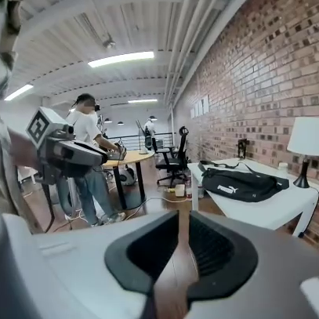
Point column 207, row 133 or the bag @ column 243, row 186: which one is farther away from the camera?

Point column 207, row 133 is deeper.

Of point column 167, row 182 and point column 173, row 75, which lies nearer to the camera?

Closer: point column 167, row 182

Estimate how far from the lens point column 278, row 106 is.

Its depth is about 0.52 meters.

Give the depth of point column 205, row 107 relative to the camera.

Somewhere near 1.88 meters.

What's the depth of point column 99, row 192 in this frame?

It's roughly 1.28 meters from the lens.

How far apart are point column 278, row 106 and the bag @ column 243, row 186 in real space, point to point?

roughly 0.66 meters

What is the depth value of point column 271, row 172?

Approximately 0.58 meters.

